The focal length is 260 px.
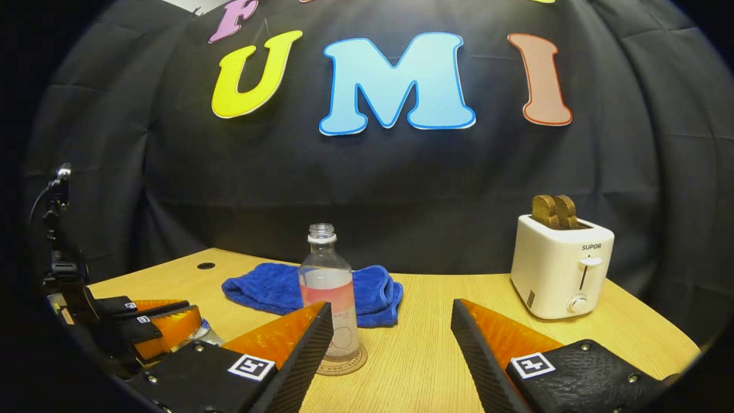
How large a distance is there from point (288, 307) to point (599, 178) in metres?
0.721

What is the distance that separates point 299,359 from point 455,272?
517 millimetres

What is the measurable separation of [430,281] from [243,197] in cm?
56.5

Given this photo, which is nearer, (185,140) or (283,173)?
(283,173)

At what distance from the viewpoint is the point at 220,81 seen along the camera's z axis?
653mm

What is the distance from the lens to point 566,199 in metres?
0.305

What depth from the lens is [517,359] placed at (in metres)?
0.061

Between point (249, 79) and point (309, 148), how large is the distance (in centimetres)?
37.0

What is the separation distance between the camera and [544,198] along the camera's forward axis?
0.328 meters

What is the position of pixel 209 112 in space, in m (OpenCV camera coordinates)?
(-0.566, -0.364, 0.687)

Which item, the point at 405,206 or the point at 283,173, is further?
the point at 283,173

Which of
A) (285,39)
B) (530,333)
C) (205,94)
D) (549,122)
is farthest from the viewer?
(205,94)

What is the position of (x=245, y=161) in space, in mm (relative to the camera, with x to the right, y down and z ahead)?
(-354, -142, 651)

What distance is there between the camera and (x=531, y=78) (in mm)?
417

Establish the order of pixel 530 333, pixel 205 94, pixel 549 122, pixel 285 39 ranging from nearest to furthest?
pixel 530 333 < pixel 549 122 < pixel 285 39 < pixel 205 94

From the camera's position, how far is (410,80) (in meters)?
0.504

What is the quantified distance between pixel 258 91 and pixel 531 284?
2.743 ft

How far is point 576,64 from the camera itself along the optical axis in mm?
358

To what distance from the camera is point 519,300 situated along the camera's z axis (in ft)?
1.179

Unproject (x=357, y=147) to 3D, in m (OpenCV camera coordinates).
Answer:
(-0.024, -0.154, 0.559)

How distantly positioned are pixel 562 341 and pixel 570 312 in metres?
0.057

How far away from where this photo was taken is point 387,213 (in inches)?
21.97

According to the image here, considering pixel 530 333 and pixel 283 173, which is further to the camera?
pixel 283 173
